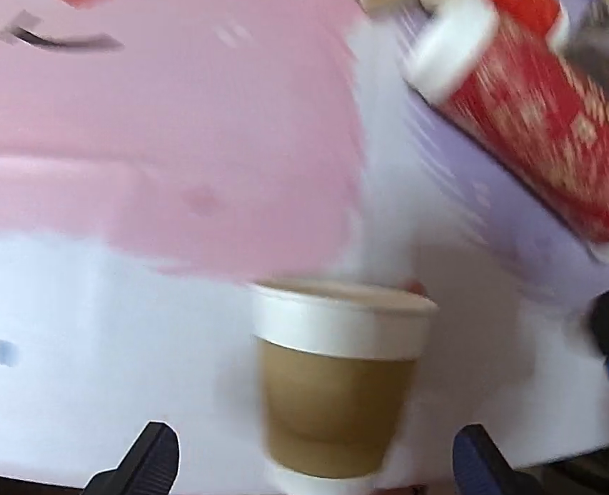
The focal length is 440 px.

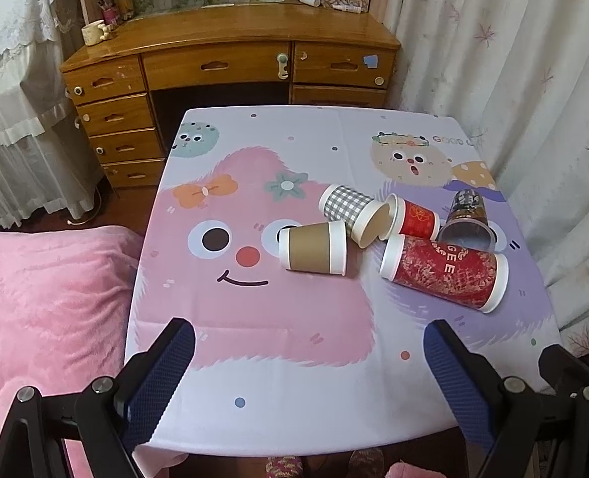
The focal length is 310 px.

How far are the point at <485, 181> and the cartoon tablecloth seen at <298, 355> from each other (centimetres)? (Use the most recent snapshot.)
74.7 centimeters
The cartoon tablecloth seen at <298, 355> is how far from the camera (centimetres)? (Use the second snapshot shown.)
50.2 centimeters
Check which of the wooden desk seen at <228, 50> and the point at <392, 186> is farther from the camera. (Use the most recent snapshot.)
The wooden desk seen at <228, 50>
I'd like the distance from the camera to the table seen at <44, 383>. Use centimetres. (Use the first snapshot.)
17.6 centimeters
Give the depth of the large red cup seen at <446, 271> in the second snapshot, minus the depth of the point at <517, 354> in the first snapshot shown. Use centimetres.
26.5 centimeters
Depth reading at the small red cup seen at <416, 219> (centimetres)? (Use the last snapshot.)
56.5 centimeters
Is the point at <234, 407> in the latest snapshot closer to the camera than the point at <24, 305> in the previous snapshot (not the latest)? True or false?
False
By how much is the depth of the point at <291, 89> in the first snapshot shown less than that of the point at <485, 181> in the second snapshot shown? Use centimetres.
57.1 centimeters
